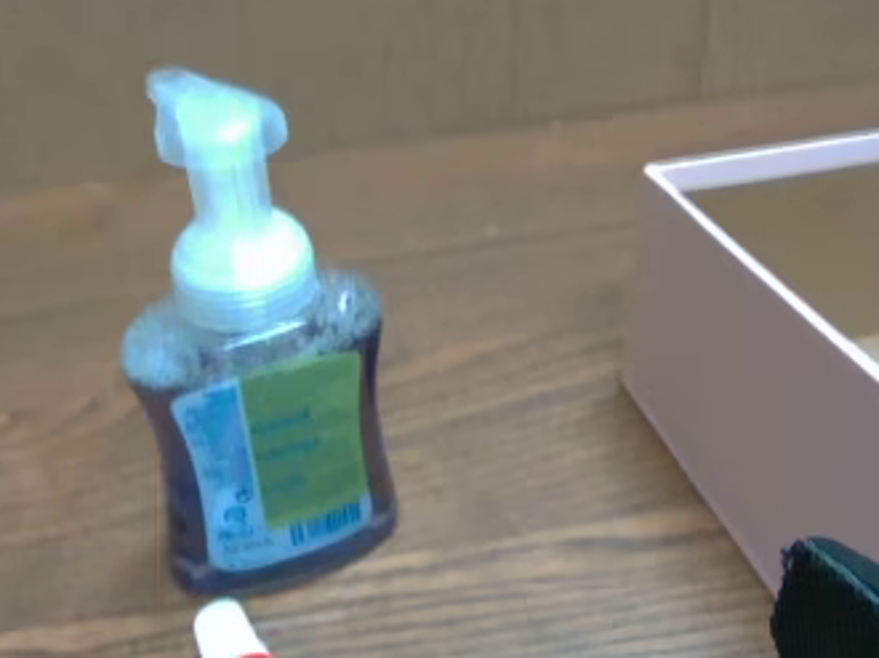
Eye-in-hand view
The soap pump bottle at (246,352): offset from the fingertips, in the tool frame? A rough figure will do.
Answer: The TCP reaches the soap pump bottle at (246,352) after a tool-frame translation of 3 centimetres to the left, 6 centimetres down and 14 centimetres forward.
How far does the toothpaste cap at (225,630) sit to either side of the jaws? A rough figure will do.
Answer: The lateral move that lines the hand up with the toothpaste cap at (225,630) is 4 centimetres to the left.
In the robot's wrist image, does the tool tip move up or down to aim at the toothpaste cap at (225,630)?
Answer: In the camera picture, the jaws need to travel toward the toothpaste cap at (225,630) by going down.
